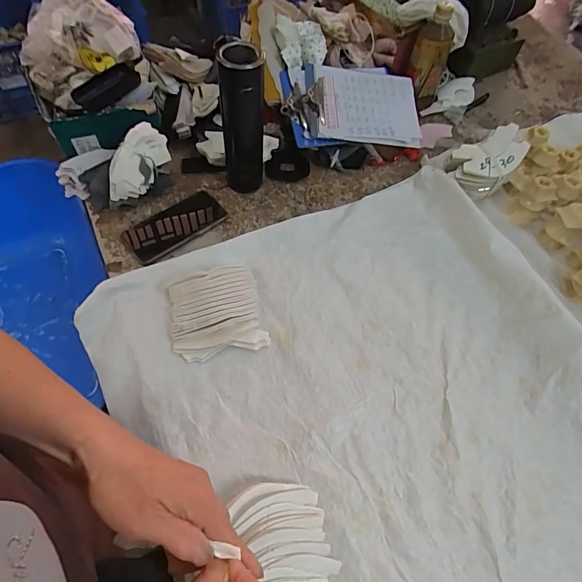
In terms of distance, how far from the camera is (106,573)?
311mm

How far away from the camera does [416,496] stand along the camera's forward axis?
46.4cm

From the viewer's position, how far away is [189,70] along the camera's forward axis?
755 mm

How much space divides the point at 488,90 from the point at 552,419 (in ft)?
2.460

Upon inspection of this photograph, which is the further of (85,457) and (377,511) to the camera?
(377,511)

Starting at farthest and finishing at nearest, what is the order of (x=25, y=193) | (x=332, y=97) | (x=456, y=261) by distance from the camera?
(x=25, y=193) → (x=332, y=97) → (x=456, y=261)

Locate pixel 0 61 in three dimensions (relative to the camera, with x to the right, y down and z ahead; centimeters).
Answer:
(-121.8, -96.6, 162.5)

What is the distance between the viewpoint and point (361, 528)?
0.443m

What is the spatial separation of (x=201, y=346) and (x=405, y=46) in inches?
27.63

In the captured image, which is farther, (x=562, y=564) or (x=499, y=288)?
(x=499, y=288)

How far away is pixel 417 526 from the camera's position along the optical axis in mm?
447

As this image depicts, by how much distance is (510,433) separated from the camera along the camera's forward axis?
50.7 cm

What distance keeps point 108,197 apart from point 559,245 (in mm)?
771

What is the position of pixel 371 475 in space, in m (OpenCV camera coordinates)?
(0.098, 0.225, 0.473)

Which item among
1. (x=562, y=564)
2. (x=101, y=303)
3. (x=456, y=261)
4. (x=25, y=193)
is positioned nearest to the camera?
(x=562, y=564)

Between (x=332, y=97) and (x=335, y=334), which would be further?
(x=332, y=97)

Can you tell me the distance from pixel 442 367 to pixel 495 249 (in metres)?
0.223

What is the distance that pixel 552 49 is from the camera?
1.010m

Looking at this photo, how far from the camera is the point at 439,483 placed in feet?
1.550

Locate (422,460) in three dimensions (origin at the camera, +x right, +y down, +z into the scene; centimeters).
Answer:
(16.4, 21.3, 48.5)

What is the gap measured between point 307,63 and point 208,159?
265 millimetres

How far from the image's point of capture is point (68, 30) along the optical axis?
652 mm

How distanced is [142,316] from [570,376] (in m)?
0.603
